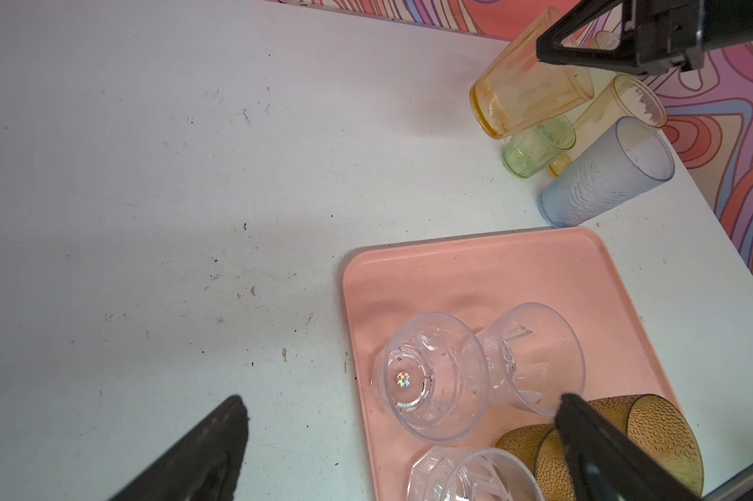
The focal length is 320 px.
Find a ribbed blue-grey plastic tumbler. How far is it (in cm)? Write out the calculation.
Location: (626, 162)
Endpoints: (582, 154), (624, 200)
Size in pixels = √((624 − 582)² + (200 − 154)²) = 62 px
Physical size ≈ 7.0 cm
Distance = focal length × physical size ÷ size in pixels = 320 × 7.0 ÷ 62 = 36.1 cm
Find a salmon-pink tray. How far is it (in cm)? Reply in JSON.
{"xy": [473, 277], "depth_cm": 37.9}
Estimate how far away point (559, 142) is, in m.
0.432
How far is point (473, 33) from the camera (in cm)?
63.3
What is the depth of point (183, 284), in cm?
28.7
